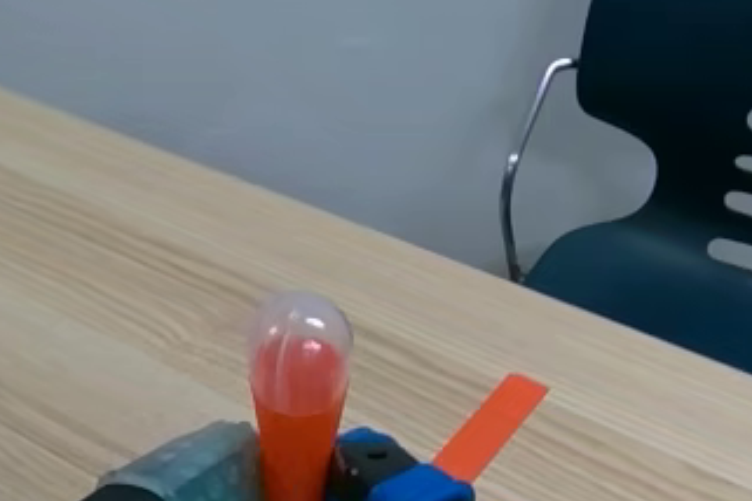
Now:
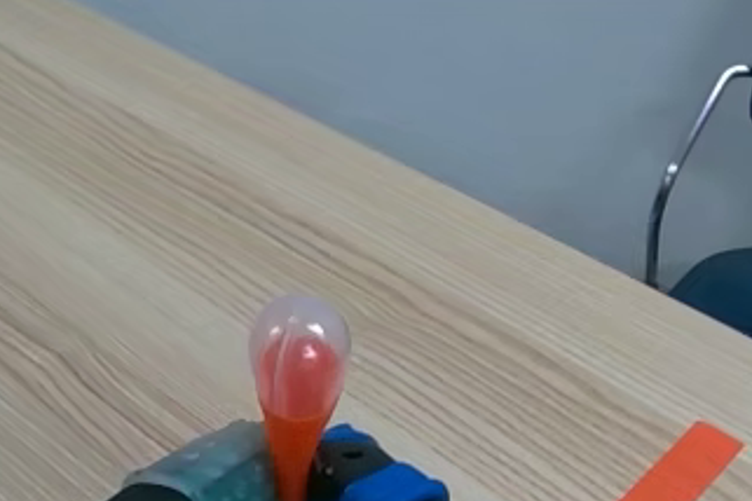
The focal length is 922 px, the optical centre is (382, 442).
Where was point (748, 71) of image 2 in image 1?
[570, 63]
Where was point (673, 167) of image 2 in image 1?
[514, 157]
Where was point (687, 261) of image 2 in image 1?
[544, 241]
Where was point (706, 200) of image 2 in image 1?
[554, 184]
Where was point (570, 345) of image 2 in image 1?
[399, 323]
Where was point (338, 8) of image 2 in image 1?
[189, 39]
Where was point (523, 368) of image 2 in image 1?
[359, 347]
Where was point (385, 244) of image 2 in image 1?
[233, 254]
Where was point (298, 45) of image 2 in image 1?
[156, 77]
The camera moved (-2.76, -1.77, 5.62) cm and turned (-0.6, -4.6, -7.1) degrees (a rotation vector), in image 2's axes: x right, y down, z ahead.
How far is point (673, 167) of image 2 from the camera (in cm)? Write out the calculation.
In image 1: (514, 157)
Lens distortion: small
Without the rotation = (514, 157) rotated by (0.6, 4.6, 7.1) degrees = (627, 165)
Parallax in x = 627 − 673 = -46 px
Pixels from centre = 627 − 382 = 245 px
Depth = (focal length × move right − pixels from centre × move ahead) ÷ parallax = (922 × (-2.76) − 245 × 5.62) ÷ (-46) = (-2544.72 − 1376.9) ÷ (-46) = -3921.62 ÷ (-46) = 85.3 cm
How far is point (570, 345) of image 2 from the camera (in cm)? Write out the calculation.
In image 1: (399, 323)
Lens distortion: small
Without the rotation = (399, 323) rotated by (0.6, 4.6, 7.1) degrees = (489, 320)
Parallax in x = 489 − 570 = -81 px
Pixels from centre = 489 − 382 = 107 px
Depth = (focal length × move right − pixels from centre × move ahead) ÷ parallax = (922 × (-2.76) − 107 × 5.62) ÷ (-81) = (-2544.72 − 601.34) ÷ (-81) = -3146.06 ÷ (-81) = 38.8 cm
